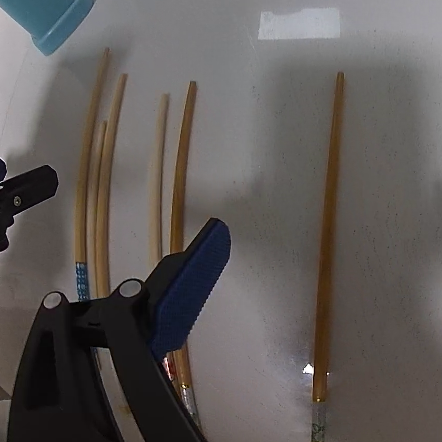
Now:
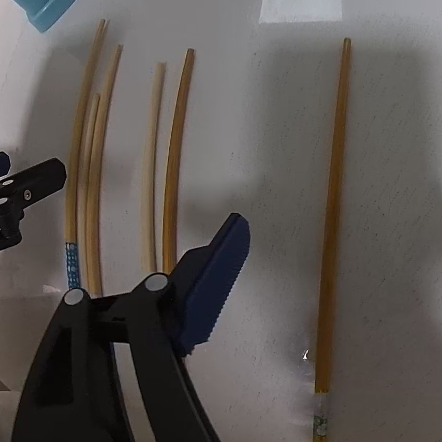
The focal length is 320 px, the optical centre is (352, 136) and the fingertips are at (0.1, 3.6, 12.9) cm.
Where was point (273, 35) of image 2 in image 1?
[272, 54]
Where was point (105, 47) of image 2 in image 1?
[110, 75]
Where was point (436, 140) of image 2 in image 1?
[432, 152]
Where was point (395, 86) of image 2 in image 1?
[391, 99]
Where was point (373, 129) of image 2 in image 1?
[370, 141]
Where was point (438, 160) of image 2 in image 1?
[435, 172]
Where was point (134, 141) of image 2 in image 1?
[141, 161]
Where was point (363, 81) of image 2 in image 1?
[359, 94]
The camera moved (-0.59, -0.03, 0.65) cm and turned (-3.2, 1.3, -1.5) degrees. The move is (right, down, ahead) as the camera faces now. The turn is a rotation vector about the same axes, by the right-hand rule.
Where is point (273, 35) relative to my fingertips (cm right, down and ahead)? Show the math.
Same point in image 1: (272, 54)
Lens distortion: small
Without the rotation = (272, 54) rotated by (3.2, -1.3, 1.5) degrees = (265, 32)
Disparity in x = 265 − 273 = -8 px, too small to triangulate
Estimated depth ≈ 17.8 cm
Right of the camera ≈ -4.7 cm
Down from the camera ≈ -6.0 cm
From the fingertips = (right, down, depth) − fingertips = (-4.7, -6.0, 17.8) − (0.1, 3.6, 12.9) = (-4.8, -9.6, 4.9) cm
Between the fingers? no
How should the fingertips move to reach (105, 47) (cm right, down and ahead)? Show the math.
Same point in image 1: (110, 75)
Lens distortion: too large to triangulate
Estimated depth ≈ 17.5 cm
Right of the camera ≈ -18.1 cm
Down from the camera ≈ -6.5 cm
From the fingertips = (right, down, depth) − fingertips = (-18.1, -6.5, 17.5) − (0.1, 3.6, 12.9) = (-18.2, -10.1, 4.6) cm
Between the fingers? no
